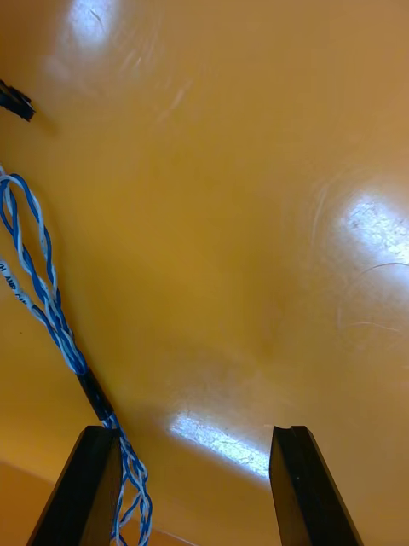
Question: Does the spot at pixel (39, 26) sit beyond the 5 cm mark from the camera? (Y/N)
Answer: Y

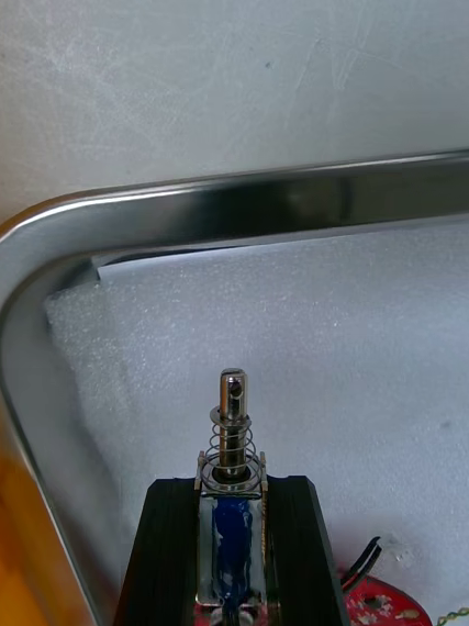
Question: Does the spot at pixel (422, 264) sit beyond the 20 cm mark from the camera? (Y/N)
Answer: N

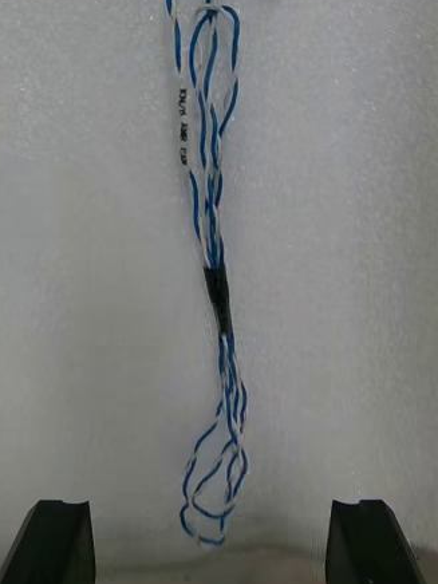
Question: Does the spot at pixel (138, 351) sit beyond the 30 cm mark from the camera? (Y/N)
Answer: N

